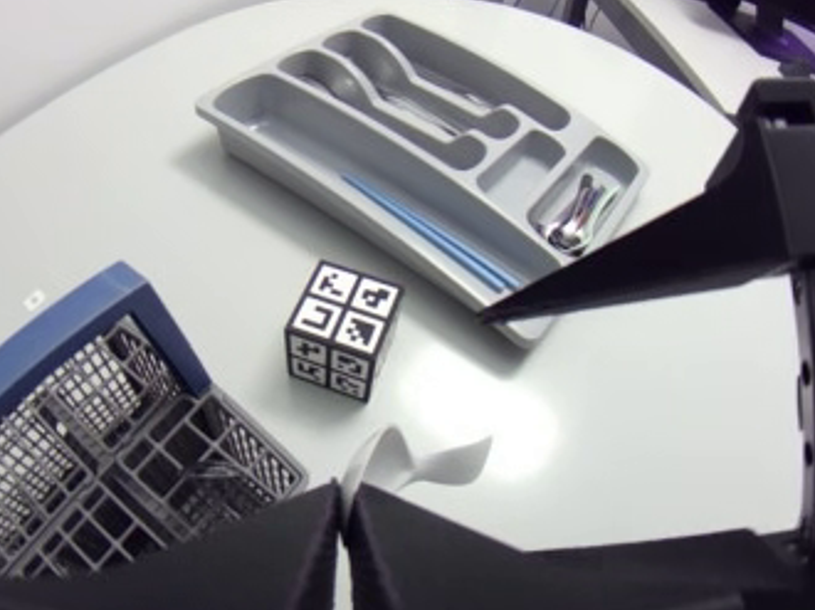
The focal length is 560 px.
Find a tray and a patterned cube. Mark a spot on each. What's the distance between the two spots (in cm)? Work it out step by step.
Tray: at (401, 100), depth ~ 55.6 cm
Patterned cube: at (346, 312), depth ~ 35.0 cm
Offset across the image ~ 25.4 cm
Depth offset = 55.6 - 35.0 = 20.6 cm
Distance = sqrt(offset across the image**2 + depth offset**2) = sqrt(25.4**2 + 20.6**2) = 32.7 cm
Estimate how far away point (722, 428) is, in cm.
38.3
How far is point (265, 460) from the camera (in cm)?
24.7
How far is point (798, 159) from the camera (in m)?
0.083
